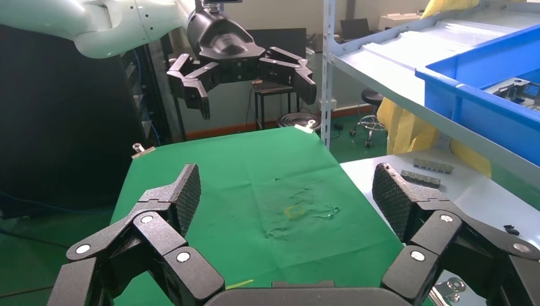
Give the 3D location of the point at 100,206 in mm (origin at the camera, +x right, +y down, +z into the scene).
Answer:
(-1157, 342, 1859)

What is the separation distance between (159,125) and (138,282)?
197.7 cm

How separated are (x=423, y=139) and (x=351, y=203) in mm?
510

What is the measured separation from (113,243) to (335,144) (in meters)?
2.278

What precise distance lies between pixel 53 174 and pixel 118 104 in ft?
2.091

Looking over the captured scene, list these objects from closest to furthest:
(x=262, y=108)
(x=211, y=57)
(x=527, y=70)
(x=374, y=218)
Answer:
(x=211, y=57) < (x=527, y=70) < (x=374, y=218) < (x=262, y=108)

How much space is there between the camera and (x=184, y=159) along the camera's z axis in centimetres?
83.4

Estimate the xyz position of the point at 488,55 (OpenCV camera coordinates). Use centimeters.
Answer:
(32.6, -15.2, 41.5)

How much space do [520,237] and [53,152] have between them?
82.79 inches

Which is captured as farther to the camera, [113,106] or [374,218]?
[113,106]

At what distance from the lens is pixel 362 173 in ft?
2.883

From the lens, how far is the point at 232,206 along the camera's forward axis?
65.4 cm

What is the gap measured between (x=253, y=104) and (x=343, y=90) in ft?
2.769

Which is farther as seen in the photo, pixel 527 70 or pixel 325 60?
pixel 325 60

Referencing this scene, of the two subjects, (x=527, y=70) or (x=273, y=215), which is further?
(x=273, y=215)

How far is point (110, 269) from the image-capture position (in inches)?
3.57

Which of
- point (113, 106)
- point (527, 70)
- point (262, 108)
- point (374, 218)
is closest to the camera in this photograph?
point (527, 70)

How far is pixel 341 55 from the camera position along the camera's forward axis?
71.8 centimetres

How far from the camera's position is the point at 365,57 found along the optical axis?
0.678 metres

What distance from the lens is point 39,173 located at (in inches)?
65.15

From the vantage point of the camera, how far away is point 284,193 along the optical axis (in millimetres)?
683

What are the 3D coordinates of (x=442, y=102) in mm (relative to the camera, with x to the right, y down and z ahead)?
(239, -74, 386)

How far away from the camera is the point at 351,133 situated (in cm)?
241.9
